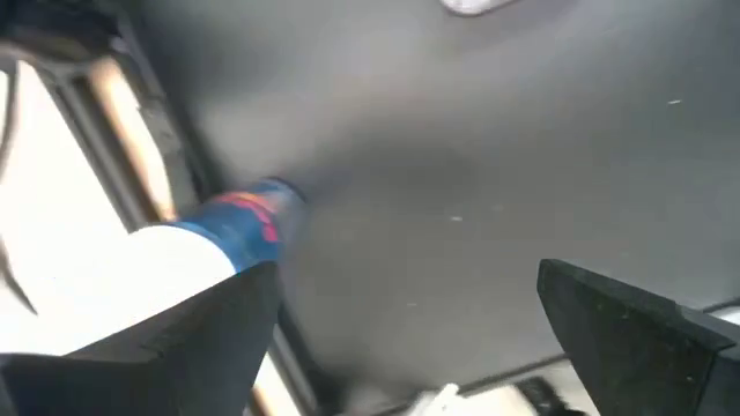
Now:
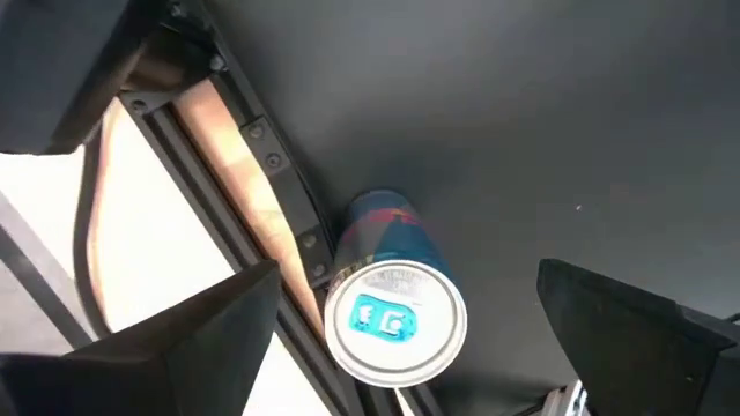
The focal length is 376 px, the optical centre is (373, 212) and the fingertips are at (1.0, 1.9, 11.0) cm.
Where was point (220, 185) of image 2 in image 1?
[124, 156]
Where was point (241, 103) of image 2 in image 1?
[140, 83]
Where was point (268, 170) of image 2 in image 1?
[158, 147]
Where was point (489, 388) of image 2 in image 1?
[367, 379]
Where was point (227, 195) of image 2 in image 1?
[127, 167]
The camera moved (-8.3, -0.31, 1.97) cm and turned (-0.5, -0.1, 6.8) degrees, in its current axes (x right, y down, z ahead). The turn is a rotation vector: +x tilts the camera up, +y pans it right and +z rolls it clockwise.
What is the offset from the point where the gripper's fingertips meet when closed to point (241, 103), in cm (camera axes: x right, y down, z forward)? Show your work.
Same point in image 1: (140, 83)
Lens distortion: small
Corrected for the turn = (140, 83) rotated by (0.5, 0.1, -6.8) degrees = (126, 108)
Disparity in x = 126 - 241 = -115 px
Pixels from centre = 126 - 373 = -247 px
Depth = (focal length * move right - pixels from centre * move ahead) / disparity = (376 * (-8.3) - (-247) * 1.97) / (-115) = (-3120.8 - (-486.59)) / (-115) = -2634.21 / (-115) = 22.9 cm
Right of the camera = (x - centre x) * depth / focal length = (241 - 373) * 22.9 / 376 = -8.0 cm
Down from the camera = (y - centre y) * depth / focal length = (103 - 212) * 22.9 / 376 = -6.6 cm
From the fingertips = (right, down, depth) - fingertips = (-8.0, -6.6, 22.9) - (1.0, 1.9, 11.0) = (-9.0, -8.5, 11.9) cm
Between the fingers? no
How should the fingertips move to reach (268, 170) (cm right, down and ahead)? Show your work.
Same point in image 1: (158, 147)
Lens distortion: small
Corrected for the turn = (158, 147) rotated by (0.5, 0.1, -6.8) degrees = (152, 170)
Disparity in x = 152 - 268 = -116 px
Pixels from centre = 152 - 373 = -221 px
Depth = (focal length * move right - pixels from centre * move ahead) / disparity = (376 * (-8.3) - (-221) * 1.97) / (-116) = (-3120.8 - (-435.37)) / (-116) = -2685.43 / (-116) = 23.2 cm
Right of the camera = (x - centre x) * depth / focal length = (268 - 373) * 23.2 / 376 = -6.5 cm
Down from the camera = (y - centre y) * depth / focal length = (170 - 212) * 23.2 / 376 = -2.6 cm
From the fingertips = (right, down, depth) - fingertips = (-6.5, -2.6, 23.2) - (1.0, 1.9, 11.0) = (-7.5, -4.5, 12.2) cm
Between the fingers? no
